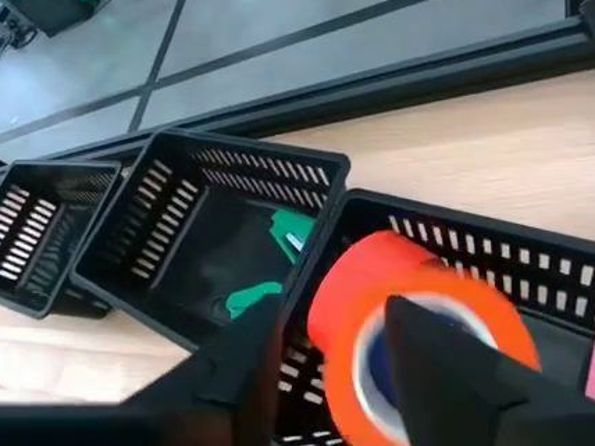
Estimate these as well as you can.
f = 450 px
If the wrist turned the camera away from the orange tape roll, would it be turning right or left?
Left.
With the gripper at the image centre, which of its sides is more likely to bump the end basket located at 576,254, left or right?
Right.
